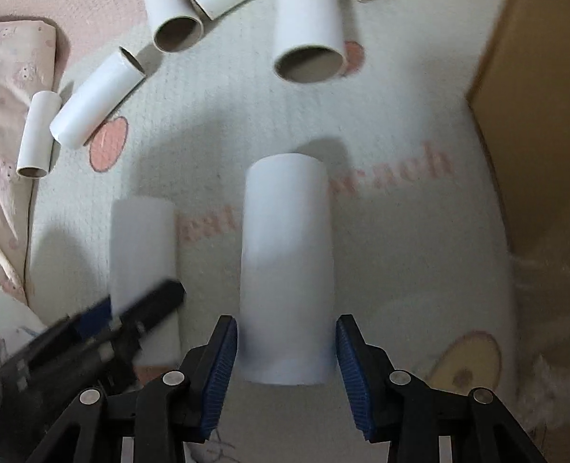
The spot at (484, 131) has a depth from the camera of 0.13 m.
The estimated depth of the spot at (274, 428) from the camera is 0.15 m.
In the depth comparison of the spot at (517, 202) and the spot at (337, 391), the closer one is the spot at (517, 202).
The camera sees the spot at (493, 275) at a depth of 0.13 m.
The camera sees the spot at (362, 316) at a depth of 0.15 m.
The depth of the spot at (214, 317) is 0.17 m.
